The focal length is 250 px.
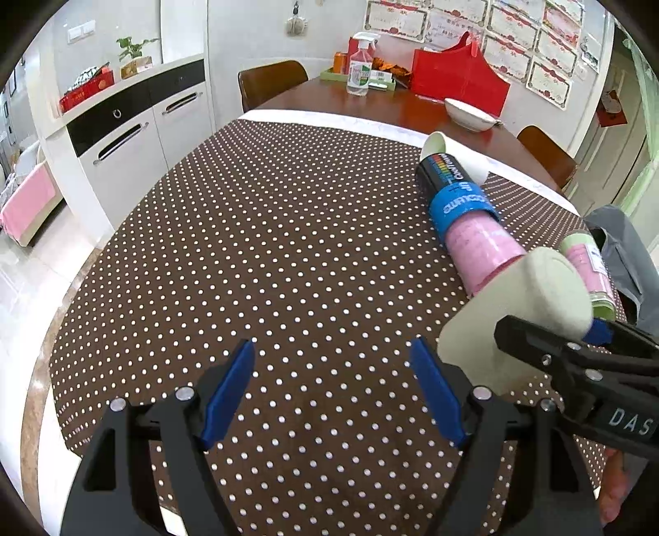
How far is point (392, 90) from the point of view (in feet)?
2.435

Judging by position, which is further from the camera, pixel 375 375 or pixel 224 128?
pixel 224 128

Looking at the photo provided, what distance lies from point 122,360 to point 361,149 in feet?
1.342

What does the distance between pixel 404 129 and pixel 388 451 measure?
0.522 metres

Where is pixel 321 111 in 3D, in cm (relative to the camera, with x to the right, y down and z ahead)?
(-2.3, -36.1, 47.3)

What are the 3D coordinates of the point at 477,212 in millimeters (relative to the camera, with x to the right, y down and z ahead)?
(134, -58, 200)

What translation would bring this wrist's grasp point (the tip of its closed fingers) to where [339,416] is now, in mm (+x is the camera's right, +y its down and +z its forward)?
(5, 58, 18)

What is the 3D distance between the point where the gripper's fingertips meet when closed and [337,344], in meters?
0.052

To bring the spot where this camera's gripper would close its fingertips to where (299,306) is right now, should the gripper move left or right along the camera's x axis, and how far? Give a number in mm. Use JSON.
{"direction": "left", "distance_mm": 25}

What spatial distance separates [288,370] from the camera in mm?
165

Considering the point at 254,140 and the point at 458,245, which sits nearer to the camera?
the point at 458,245

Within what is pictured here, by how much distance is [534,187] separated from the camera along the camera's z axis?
1.311ft

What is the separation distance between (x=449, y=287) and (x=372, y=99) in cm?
64.1

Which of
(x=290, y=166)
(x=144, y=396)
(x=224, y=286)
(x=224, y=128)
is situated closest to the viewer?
(x=144, y=396)

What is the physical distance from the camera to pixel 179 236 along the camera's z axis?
227mm

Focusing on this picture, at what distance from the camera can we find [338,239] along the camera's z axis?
23.9 cm

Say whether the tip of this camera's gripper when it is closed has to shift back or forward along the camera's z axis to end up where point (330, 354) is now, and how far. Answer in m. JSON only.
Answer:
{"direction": "forward", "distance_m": 0.044}

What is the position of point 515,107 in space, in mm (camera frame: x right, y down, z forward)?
(933, -856, 813)

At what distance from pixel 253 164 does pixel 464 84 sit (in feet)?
3.205

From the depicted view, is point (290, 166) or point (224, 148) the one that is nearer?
point (290, 166)

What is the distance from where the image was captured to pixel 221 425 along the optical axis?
0.070 meters

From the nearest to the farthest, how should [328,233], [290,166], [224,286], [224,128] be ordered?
1. [224,286]
2. [328,233]
3. [290,166]
4. [224,128]

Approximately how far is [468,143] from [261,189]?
0.501 m

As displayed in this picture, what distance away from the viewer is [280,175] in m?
0.298

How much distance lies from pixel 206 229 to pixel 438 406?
24.8 centimetres

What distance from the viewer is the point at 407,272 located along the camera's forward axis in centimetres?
22.5

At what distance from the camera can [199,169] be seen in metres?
0.300
